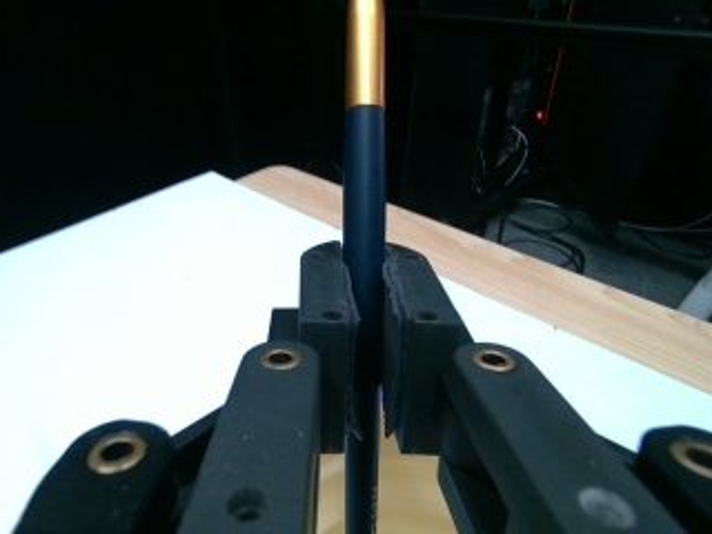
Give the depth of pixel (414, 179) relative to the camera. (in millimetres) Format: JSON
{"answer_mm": 1503}
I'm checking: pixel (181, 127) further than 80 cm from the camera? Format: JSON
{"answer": true}
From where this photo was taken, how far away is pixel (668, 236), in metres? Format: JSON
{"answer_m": 1.694}
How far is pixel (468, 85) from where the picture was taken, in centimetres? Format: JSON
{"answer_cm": 139.5}
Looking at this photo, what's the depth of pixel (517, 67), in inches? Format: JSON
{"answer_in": 63.6}
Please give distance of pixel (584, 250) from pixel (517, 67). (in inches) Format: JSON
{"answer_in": 25.0}
